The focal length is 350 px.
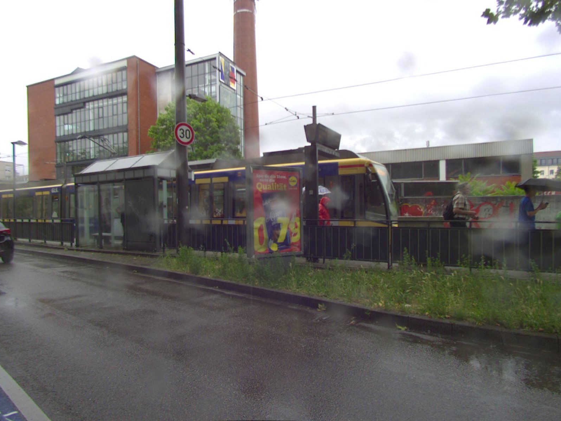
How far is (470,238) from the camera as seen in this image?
6.71 meters

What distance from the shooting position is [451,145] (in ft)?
71.0

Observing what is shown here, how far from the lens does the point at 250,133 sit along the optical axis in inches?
280

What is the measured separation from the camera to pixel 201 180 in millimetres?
12800

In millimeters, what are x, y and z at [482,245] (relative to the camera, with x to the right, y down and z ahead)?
(3673, 614, 6621)

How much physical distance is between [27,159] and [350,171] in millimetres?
48903

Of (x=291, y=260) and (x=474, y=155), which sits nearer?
(x=291, y=260)

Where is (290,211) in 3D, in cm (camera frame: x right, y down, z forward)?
(21, 2, 754)

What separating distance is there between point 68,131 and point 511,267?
47.0 meters

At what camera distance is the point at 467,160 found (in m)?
23.4

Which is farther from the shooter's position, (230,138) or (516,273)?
(230,138)

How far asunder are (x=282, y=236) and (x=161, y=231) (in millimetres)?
4521

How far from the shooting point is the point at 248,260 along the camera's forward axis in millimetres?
6955

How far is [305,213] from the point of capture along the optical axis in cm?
795

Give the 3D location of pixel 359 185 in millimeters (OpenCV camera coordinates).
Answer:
(2244, -709, 10146)

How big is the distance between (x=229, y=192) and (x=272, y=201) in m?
5.10

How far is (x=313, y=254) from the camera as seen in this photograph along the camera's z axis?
8.01 meters

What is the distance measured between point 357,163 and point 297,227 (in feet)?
11.9

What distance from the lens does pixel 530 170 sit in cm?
2017

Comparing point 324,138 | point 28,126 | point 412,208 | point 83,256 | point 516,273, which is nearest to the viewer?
point 516,273

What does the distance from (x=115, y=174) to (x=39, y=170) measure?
41.3 meters

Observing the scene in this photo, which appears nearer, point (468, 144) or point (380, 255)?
point (380, 255)

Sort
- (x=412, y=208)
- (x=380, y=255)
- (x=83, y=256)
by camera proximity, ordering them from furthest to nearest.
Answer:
(x=412, y=208)
(x=83, y=256)
(x=380, y=255)
